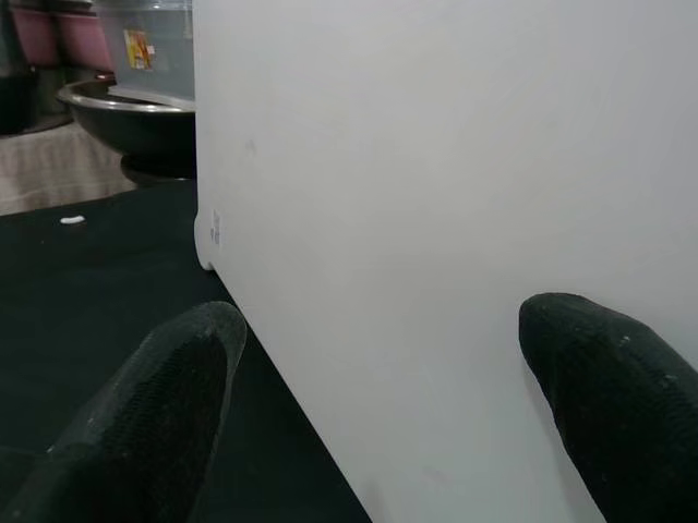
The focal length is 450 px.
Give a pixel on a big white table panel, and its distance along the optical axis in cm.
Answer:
(436,218), 13.9 cm

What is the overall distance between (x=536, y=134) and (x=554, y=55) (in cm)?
1.8

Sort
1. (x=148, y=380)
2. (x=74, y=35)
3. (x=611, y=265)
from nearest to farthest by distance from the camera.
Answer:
(x=148, y=380)
(x=611, y=265)
(x=74, y=35)

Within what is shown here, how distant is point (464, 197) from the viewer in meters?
0.129

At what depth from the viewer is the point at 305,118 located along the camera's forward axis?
7.83 inches

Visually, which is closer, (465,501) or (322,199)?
(465,501)

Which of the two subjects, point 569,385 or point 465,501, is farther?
point 465,501

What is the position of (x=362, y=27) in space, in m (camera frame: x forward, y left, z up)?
(0.160, 0.000, 0.085)

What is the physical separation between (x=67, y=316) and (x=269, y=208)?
8.55 inches

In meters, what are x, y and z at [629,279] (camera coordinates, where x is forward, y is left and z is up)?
(0.097, -0.057, -0.003)

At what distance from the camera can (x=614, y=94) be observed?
0.094 m

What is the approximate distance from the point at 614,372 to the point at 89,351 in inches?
12.88

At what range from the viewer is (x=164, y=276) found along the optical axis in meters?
0.387

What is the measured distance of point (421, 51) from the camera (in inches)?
5.42

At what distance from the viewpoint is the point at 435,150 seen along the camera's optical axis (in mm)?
137

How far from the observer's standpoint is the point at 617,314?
8.2cm

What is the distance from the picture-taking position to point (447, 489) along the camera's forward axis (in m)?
0.149

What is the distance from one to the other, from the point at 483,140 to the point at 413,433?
10.5 centimetres

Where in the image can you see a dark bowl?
(125,121)
